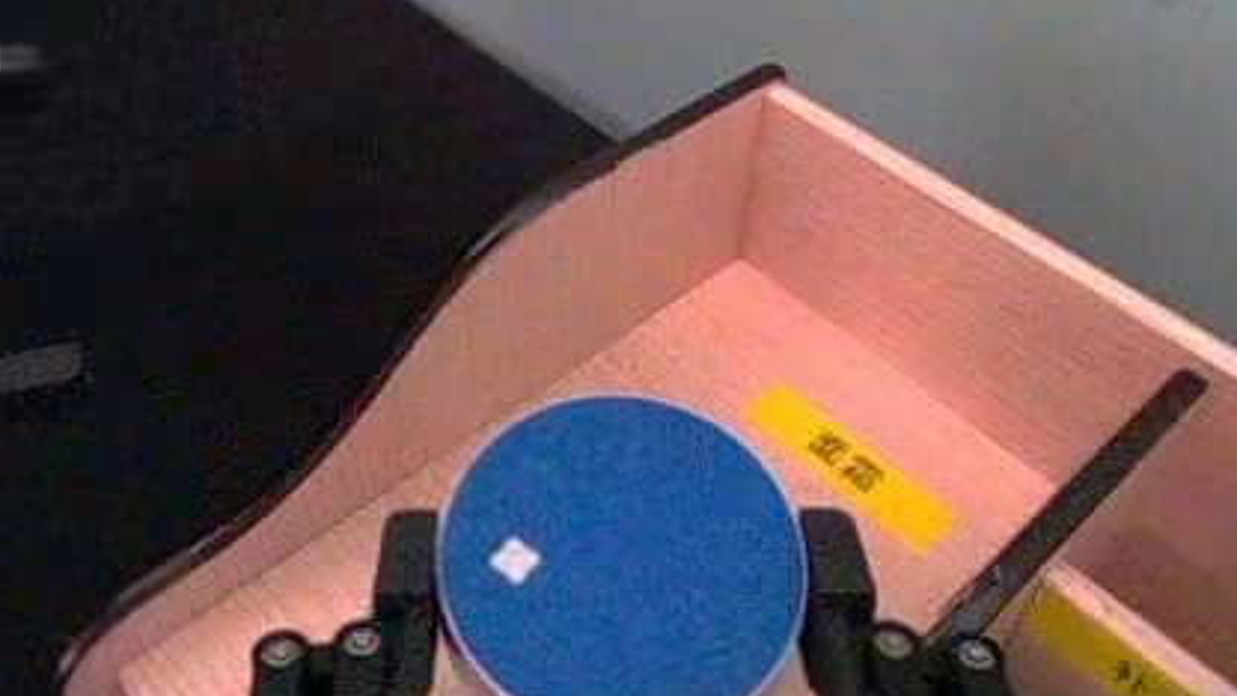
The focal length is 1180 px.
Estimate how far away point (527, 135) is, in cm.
47.7
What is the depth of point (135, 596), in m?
0.215
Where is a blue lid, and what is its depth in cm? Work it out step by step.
Location: (619, 542)
Edge pixels: (438, 569), (804, 569)
Size in the image = 804 - 438 = 366 px
True size ≈ 4.7 cm
Depth = focal length · true size / size in the image = 1180 · 4.7 / 366 = 15.2 cm
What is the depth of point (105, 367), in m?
0.380
